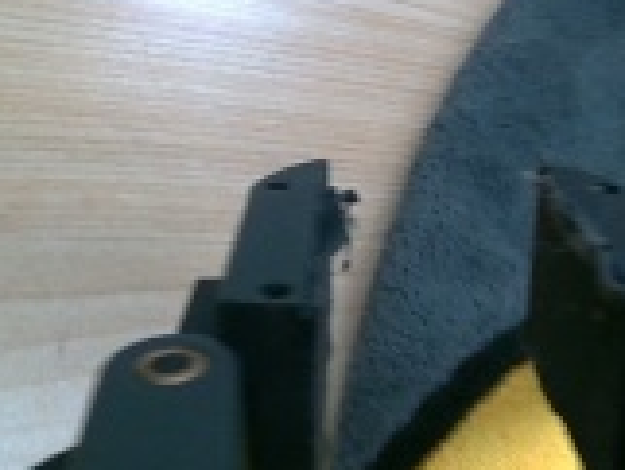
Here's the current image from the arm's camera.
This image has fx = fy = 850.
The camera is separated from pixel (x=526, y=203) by 7.9 in.
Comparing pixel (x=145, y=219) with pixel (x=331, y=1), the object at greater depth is pixel (x=331, y=1).
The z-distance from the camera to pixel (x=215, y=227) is 6.8 in.
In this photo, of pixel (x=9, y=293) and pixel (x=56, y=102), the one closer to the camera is pixel (x=9, y=293).
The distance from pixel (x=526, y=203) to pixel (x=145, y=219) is 3.5 in.
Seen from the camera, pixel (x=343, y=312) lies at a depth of 6.8 in.
